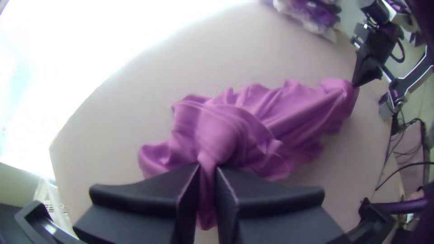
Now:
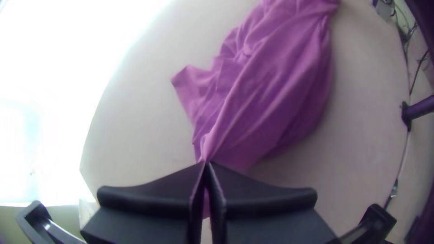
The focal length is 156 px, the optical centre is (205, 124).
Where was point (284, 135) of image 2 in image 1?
hidden
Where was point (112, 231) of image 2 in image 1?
on the gripper
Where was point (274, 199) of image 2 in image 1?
on the gripper
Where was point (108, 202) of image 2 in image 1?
on the gripper
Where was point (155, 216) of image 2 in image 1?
on the gripper
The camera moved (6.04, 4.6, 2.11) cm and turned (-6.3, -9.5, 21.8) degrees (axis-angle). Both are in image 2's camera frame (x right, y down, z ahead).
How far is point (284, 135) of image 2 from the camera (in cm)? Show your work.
Same point in image 1: hidden, so can't triangulate
Depth by eye: about 20.1 cm
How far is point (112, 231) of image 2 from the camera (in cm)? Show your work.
Same point in image 1: it moves with the camera, so can't triangulate
Depth by eye: about 2.9 cm
